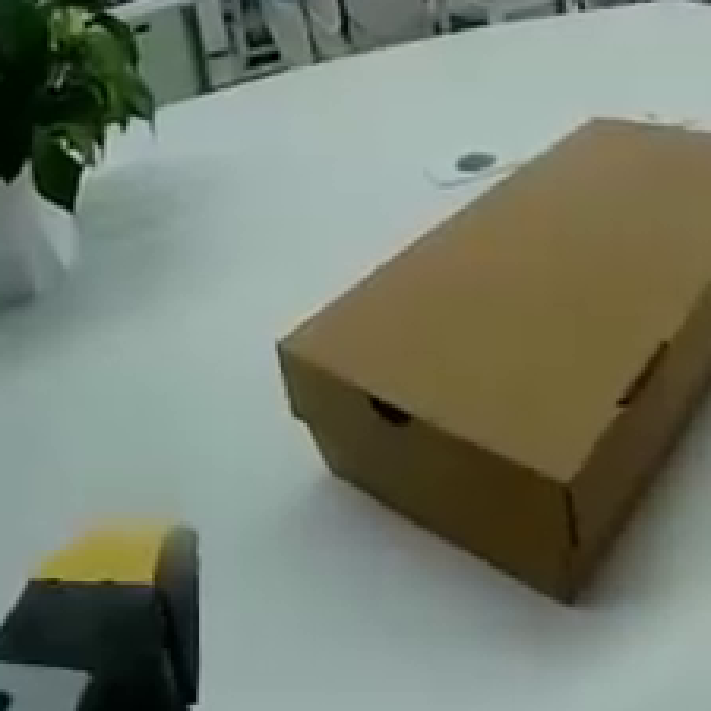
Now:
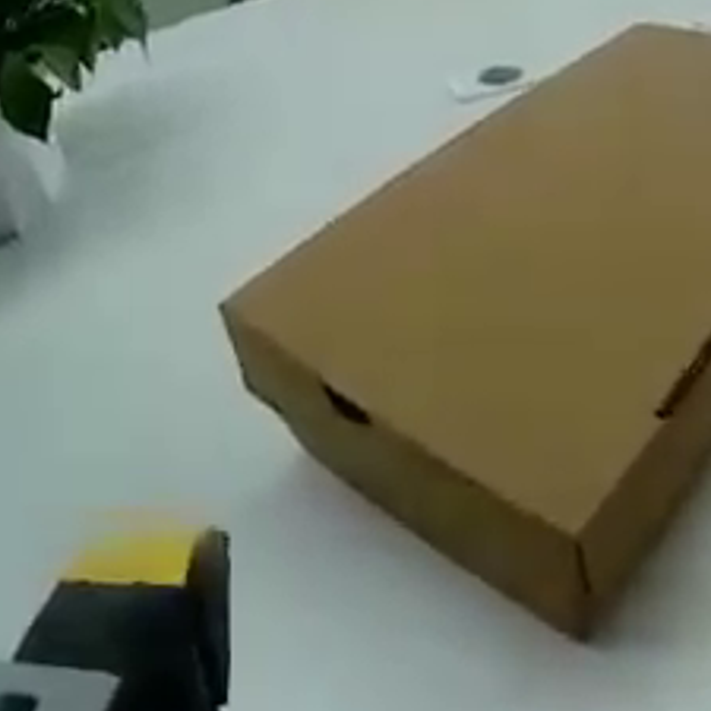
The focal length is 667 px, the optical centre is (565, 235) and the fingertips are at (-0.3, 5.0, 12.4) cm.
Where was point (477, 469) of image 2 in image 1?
[487, 441]
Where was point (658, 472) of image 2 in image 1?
[626, 449]
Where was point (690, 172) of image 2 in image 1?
[641, 238]
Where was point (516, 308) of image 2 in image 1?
[514, 337]
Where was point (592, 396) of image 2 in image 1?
[566, 392]
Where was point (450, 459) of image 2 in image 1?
[469, 438]
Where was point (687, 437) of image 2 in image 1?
[647, 425]
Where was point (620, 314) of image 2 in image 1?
[590, 339]
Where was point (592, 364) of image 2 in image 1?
[570, 372]
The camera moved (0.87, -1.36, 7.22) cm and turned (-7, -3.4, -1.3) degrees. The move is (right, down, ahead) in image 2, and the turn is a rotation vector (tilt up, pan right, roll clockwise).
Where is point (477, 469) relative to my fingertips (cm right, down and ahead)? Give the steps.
Same point in image 1: (487, 441)
Lens distortion: small
Without the rotation = (487, 441) rotated by (7, 3.4, 1.3) degrees = (525, 352)
Shift in y = 352 - 469 = -117 px
Pixels from centre = 352 - 235 = 117 px
Depth = (focal length × move down - pixels from centre × move ahead) / shift = (667 × (-1.36) - 117 × 7.22) / (-117) = (-907.12 - 844.74) / (-117) = -1751.86 / (-117) = 15.0 cm
Right of the camera ≈ -2.1 cm
Down from the camera ≈ 5.5 cm
Offset = (right, down, depth) - fingertips = (-2.1, 5.5, 15.0) - (-0.3, 5.0, 12.4) = (-1.8, 0.5, 2.6) cm
Would closing now pinch that exact spot? no
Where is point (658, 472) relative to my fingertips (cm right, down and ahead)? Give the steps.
Same point in image 1: (626, 449)
Lens distortion: small
Without the rotation = (626, 449) rotated by (7, 3.4, 1.3) degrees = (660, 365)
Shift in y = 365 - 472 = -107 px
Pixels from centre = 365 - 235 = 130 px
Depth = (focal length × move down - pixels from centre × move ahead) / shift = (667 × (-1.36) - 130 × 7.22) / (-107) = (-907.12 - 938.6) / (-107) = -1845.72 / (-107) = 17.2 cm
Right of the camera ≈ 2.5 cm
Down from the camera ≈ 6.5 cm
Offset = (right, down, depth) - fingertips = (2.5, 6.5, 17.2) - (-0.3, 5.0, 12.4) = (2.8, 1.5, 4.8) cm
Would closing now pinch that exact spot? no
